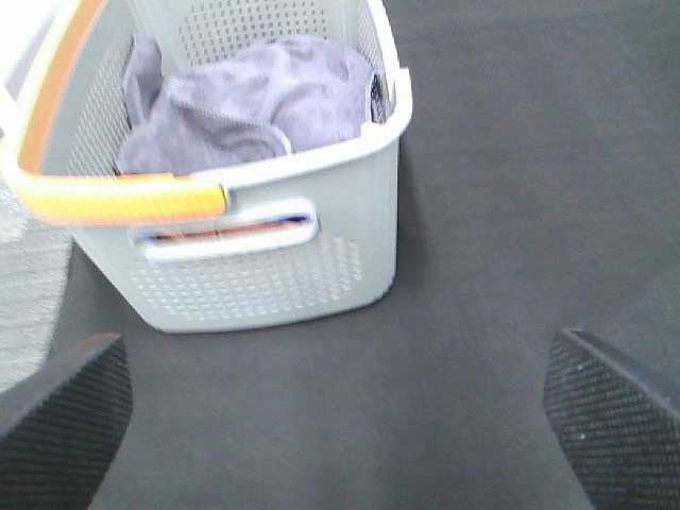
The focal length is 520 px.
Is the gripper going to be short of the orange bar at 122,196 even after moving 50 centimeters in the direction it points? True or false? false
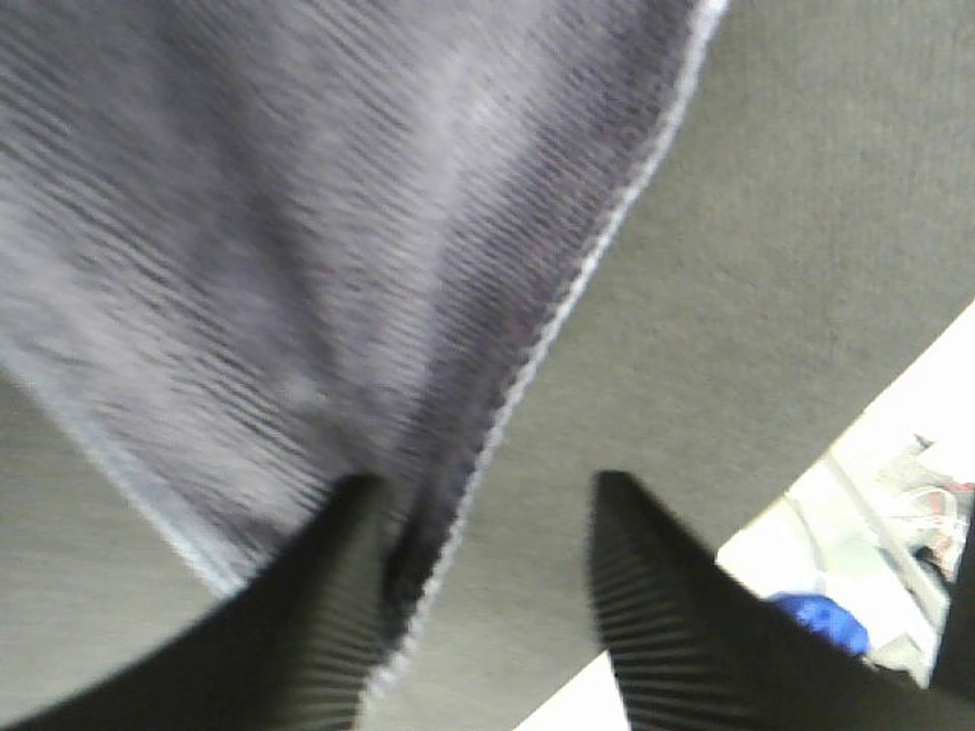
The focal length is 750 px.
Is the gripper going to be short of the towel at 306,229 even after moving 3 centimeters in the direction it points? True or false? false
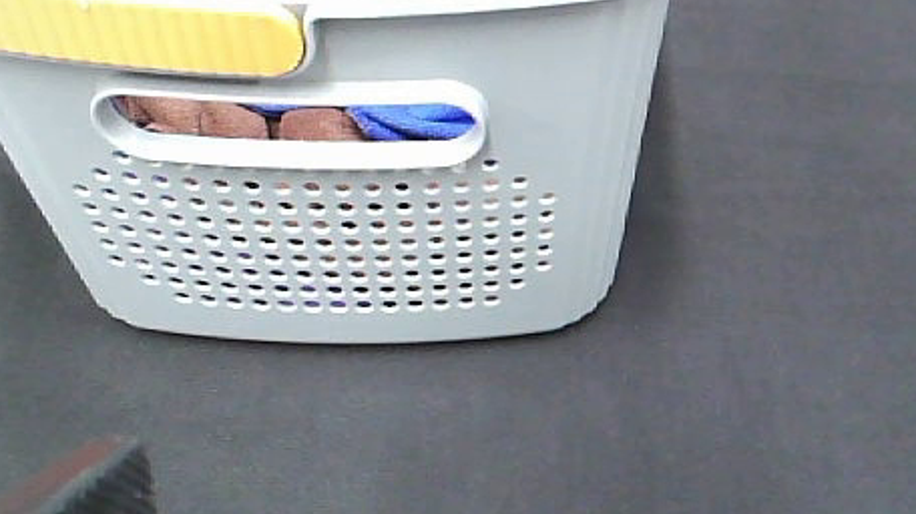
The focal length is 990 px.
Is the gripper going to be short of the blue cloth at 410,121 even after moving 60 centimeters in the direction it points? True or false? false
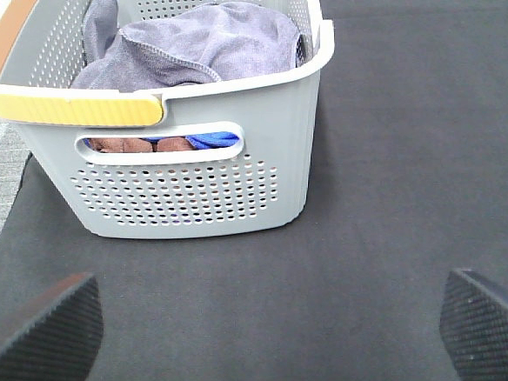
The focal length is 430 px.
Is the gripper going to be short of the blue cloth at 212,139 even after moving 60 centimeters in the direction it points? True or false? false
